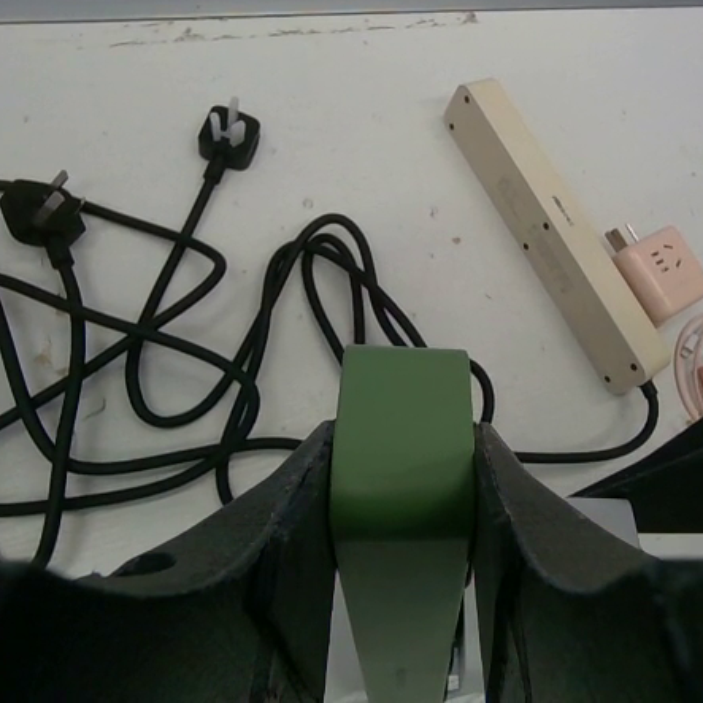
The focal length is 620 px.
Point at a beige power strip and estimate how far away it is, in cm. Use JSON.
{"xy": [613, 329], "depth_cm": 42.0}
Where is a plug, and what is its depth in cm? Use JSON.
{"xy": [659, 265], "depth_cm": 42.8}
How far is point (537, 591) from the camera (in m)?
0.065
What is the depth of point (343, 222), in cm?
40.4
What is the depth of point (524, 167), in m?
0.434
